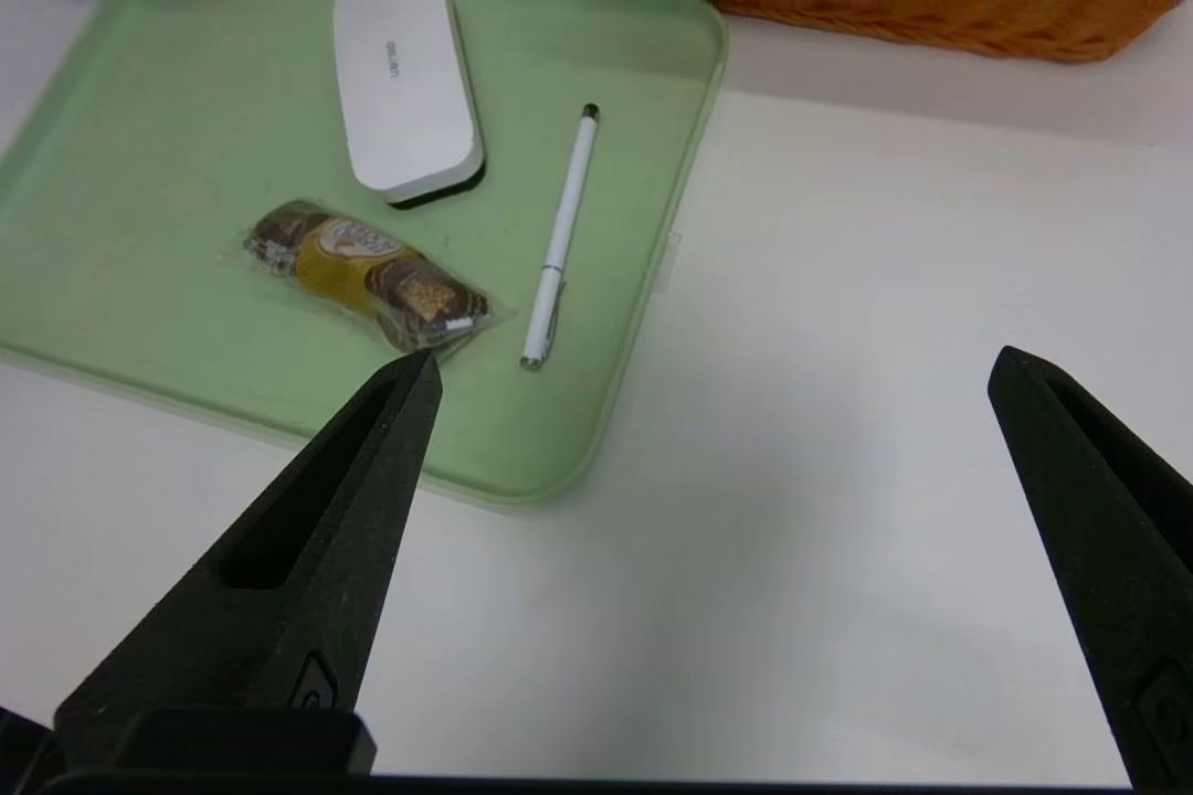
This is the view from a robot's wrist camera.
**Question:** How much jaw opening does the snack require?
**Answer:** 3.6 centimetres

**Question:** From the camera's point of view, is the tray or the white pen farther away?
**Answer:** The tray

